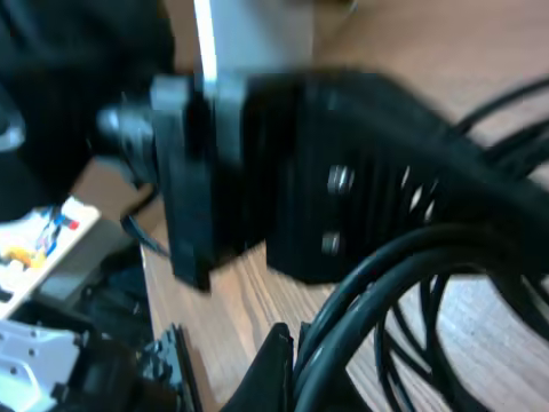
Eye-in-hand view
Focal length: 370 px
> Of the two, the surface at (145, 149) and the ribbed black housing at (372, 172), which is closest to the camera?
the ribbed black housing at (372, 172)
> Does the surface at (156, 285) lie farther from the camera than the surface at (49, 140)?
yep
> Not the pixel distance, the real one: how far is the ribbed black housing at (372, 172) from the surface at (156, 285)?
70.6 centimeters
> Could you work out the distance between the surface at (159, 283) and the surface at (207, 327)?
22.8 centimeters
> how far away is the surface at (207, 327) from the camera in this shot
54.3 centimeters
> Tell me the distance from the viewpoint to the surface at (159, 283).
73.3 centimeters
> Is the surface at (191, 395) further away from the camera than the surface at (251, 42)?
yep
